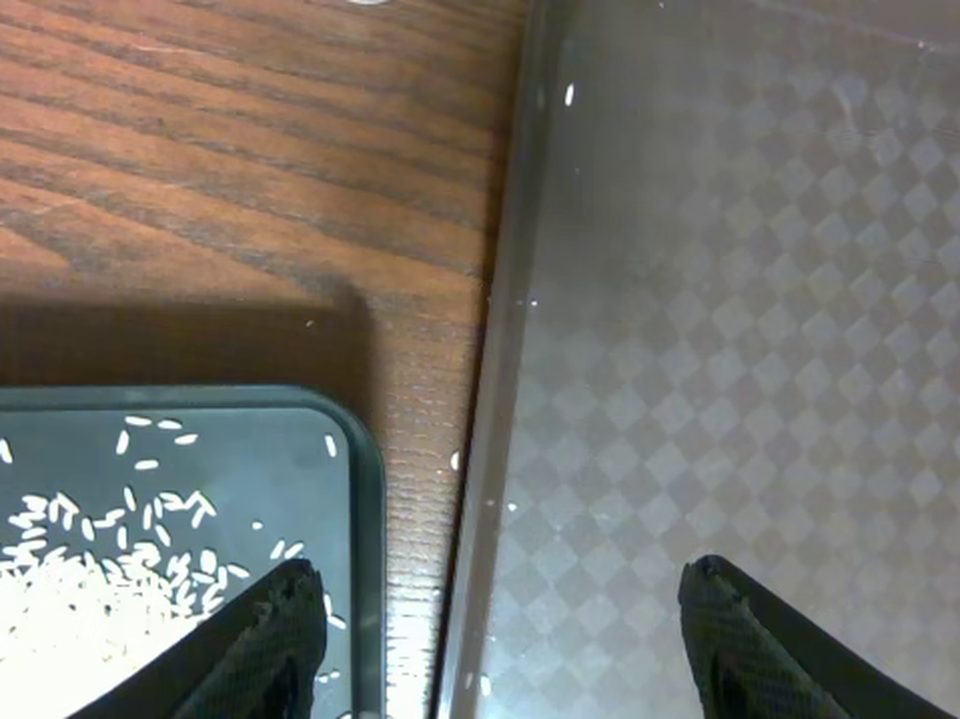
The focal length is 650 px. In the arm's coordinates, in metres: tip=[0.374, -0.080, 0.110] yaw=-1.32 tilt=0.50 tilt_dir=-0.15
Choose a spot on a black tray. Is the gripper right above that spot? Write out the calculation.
Black tray: at (259, 463)
Spot straight below the gripper: (419, 465)
Offset right in the picture ≈ -0.049 m
Offset up in the picture ≈ 0.001 m
Picture right, in the arm's axes = (cos(yaw), sin(yaw)) = (cos(-1.32), sin(-1.32)) = (0.248, -0.969)
Picture up, in the arm's axes = (-sin(yaw), cos(yaw)) = (0.969, 0.248)
Move = offset right · picture right + offset up · picture up = -0.049 · (0.248, -0.969) + 0.001 · (0.969, 0.248) = (-0.011, 0.048) m
Target = tip + move = (0.374, -0.080) + (-0.011, 0.048) = (0.363, -0.032) m
Length of the move = √((-0.011)² + 0.048²) = 0.049 m
Lined up (within 0.02 m)? 0.049 ≥ 0.02, so no
